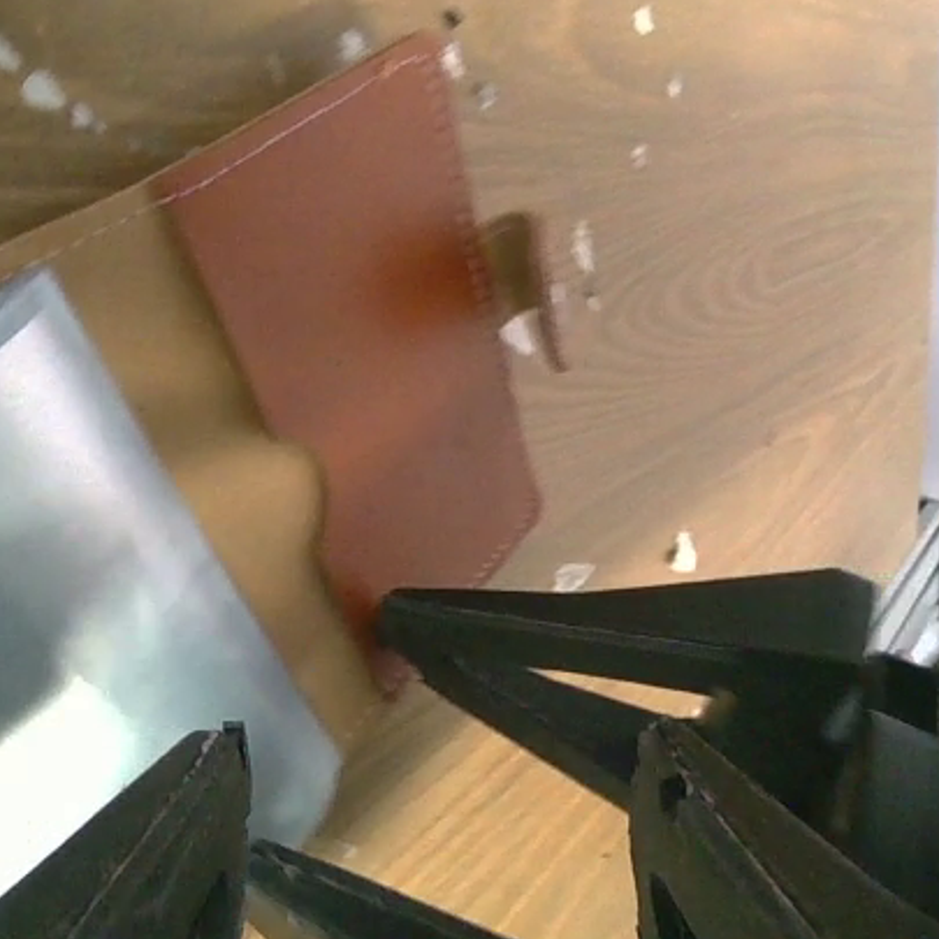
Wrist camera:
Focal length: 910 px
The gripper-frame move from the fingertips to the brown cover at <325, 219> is 0.02 m left, 0.04 m up and 0.08 m forward.
